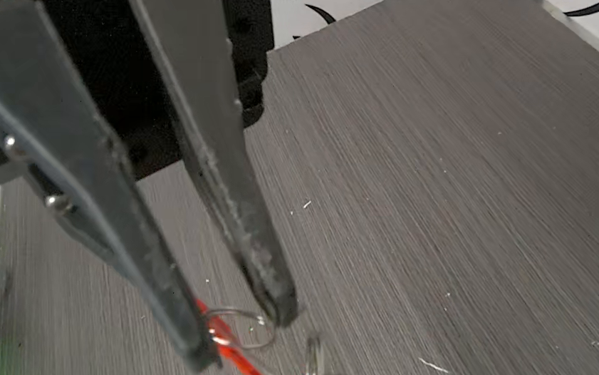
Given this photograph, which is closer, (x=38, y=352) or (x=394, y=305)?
(x=394, y=305)

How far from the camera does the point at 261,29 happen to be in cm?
15.5

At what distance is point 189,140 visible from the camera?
10.2 centimetres

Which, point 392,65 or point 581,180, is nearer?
point 581,180

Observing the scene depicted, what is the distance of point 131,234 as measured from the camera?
0.09 m

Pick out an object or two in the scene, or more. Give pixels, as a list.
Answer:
- small ring (240, 327)
- tiny ring (315, 352)

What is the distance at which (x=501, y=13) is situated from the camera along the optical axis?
58.5 centimetres

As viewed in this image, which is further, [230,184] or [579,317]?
[579,317]

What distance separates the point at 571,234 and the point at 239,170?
1.340 feet

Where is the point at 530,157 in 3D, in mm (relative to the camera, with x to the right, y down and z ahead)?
(233, -29, 467)

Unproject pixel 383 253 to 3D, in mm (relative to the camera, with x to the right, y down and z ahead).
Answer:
(79, 56, 452)

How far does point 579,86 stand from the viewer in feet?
1.63

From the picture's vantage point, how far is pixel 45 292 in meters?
0.52

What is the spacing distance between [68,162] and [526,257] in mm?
409

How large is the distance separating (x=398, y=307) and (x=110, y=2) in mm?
362

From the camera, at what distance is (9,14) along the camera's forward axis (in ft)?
0.33

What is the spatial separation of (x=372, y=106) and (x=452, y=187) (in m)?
0.14

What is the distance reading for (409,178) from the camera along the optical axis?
48.7 centimetres
